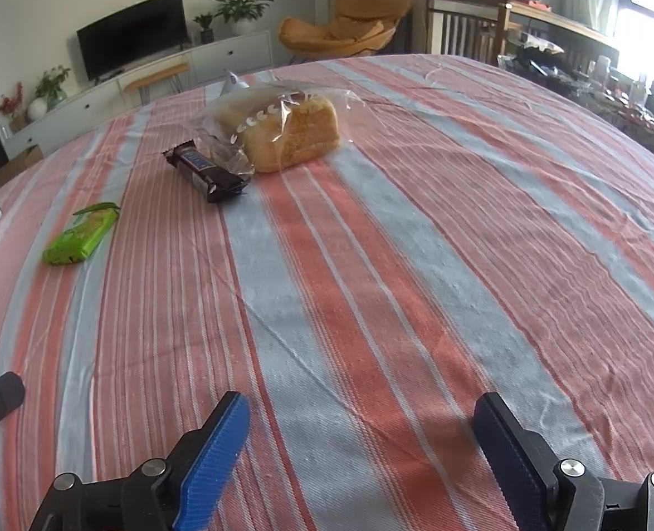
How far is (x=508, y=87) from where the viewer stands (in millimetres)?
414

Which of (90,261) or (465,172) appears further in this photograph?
(465,172)

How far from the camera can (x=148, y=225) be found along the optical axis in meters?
0.212

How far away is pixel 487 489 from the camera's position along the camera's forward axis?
0.087 metres

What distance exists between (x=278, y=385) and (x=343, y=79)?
425mm

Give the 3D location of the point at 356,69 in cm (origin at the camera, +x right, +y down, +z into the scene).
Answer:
(3.8, -30.4, 46.7)

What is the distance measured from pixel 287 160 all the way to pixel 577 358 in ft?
0.697

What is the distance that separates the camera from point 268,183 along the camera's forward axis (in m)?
0.227

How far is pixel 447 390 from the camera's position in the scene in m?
0.116

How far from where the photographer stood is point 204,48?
2.104 metres

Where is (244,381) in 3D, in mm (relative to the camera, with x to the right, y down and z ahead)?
(-33, 44, 127)

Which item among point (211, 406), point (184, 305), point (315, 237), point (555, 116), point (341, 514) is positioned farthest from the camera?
point (555, 116)

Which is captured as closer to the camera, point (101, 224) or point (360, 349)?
point (360, 349)

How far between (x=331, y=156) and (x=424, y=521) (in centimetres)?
23.3

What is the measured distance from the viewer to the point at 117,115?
2.131 meters

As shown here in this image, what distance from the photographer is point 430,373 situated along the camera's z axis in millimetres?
122

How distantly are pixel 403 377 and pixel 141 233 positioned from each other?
0.612ft

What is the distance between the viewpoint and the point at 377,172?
0.228 metres

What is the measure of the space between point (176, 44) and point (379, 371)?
9.712 ft

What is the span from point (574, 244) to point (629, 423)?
0.113 m

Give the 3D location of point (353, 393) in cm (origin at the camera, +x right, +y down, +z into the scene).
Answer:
(0.9, 4.6, 11.9)

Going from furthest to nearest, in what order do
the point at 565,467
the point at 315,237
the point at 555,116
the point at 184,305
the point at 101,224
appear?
the point at 555,116
the point at 101,224
the point at 315,237
the point at 184,305
the point at 565,467

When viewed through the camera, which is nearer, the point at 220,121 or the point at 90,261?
the point at 90,261
